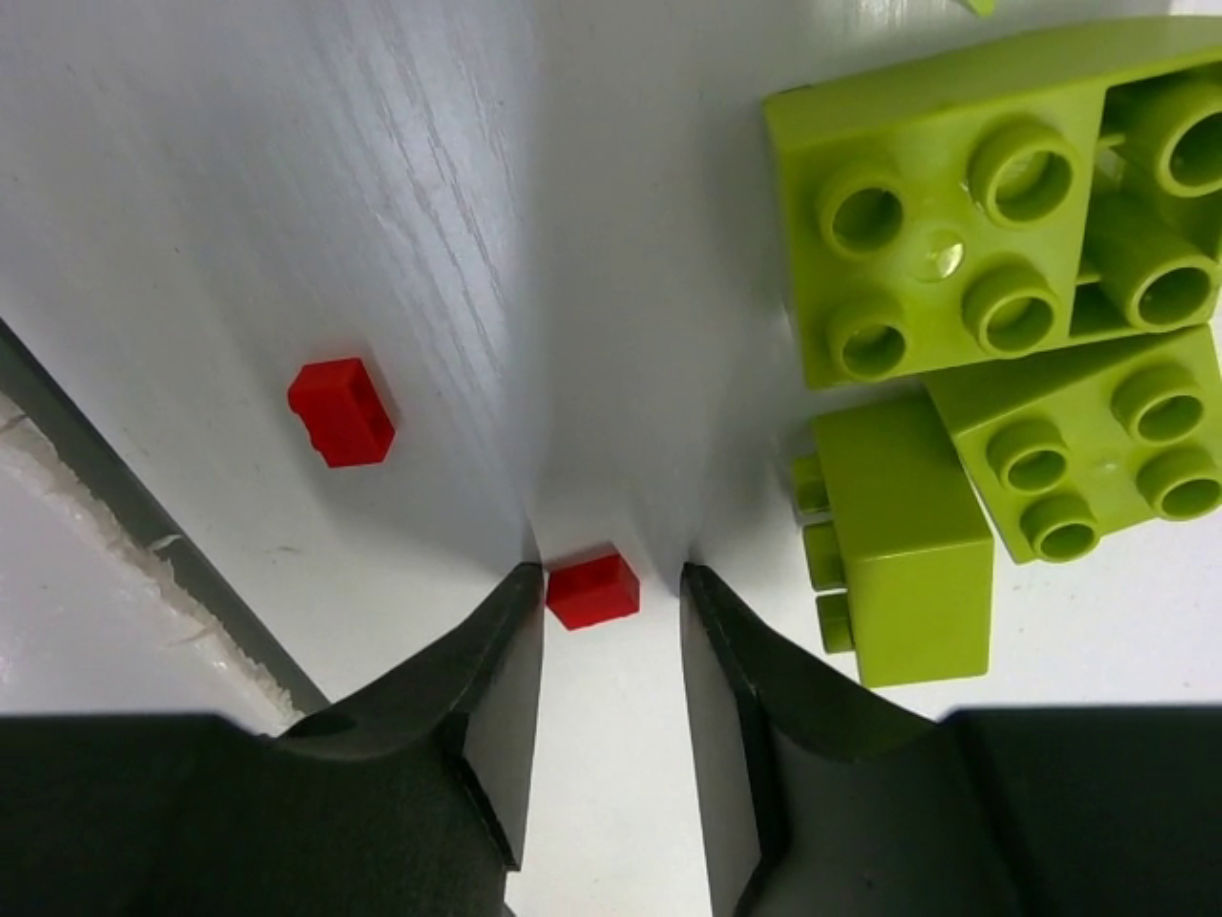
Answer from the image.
object length the small red lego at (333, 396) ... 1.7 centimeters
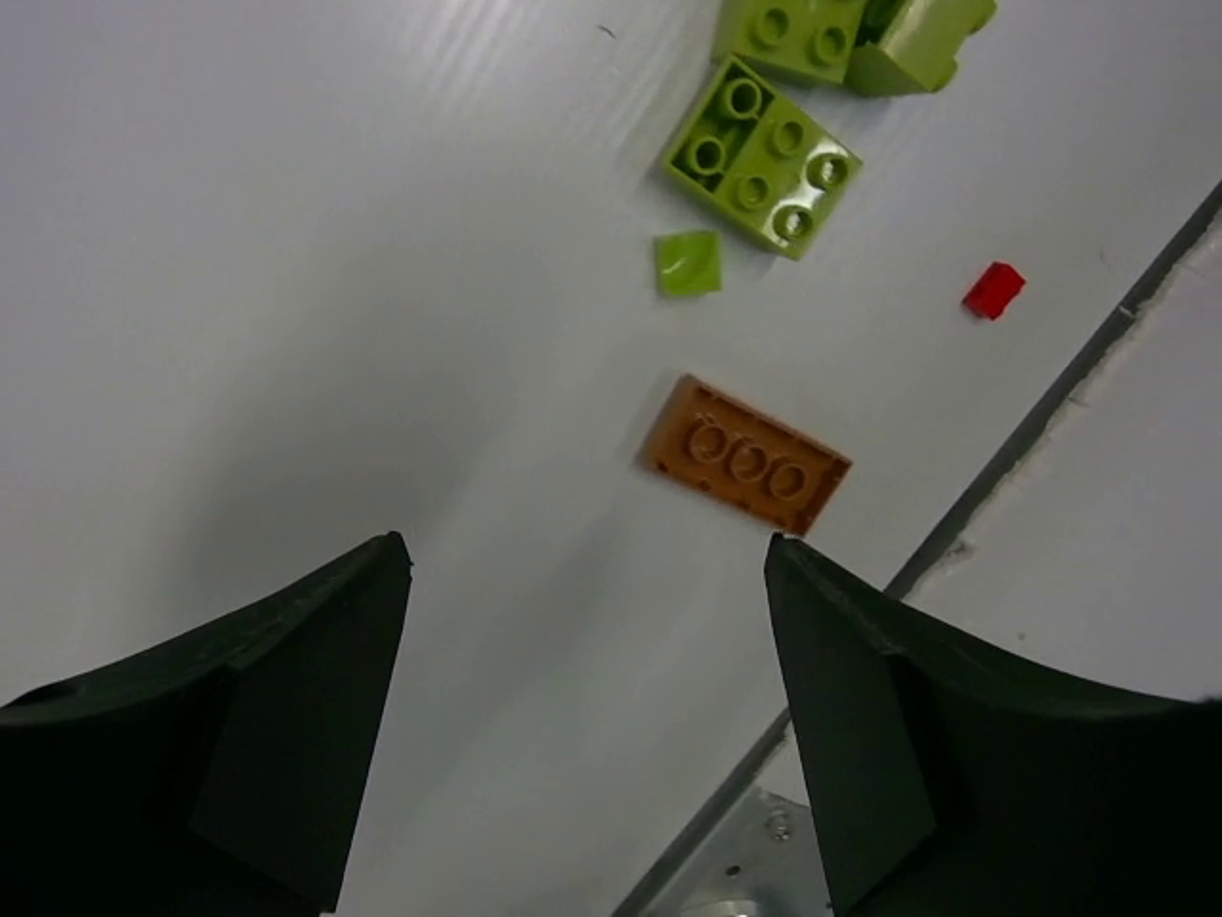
object length the lime-green studded brick at (749, 151) ... 4.7 centimeters
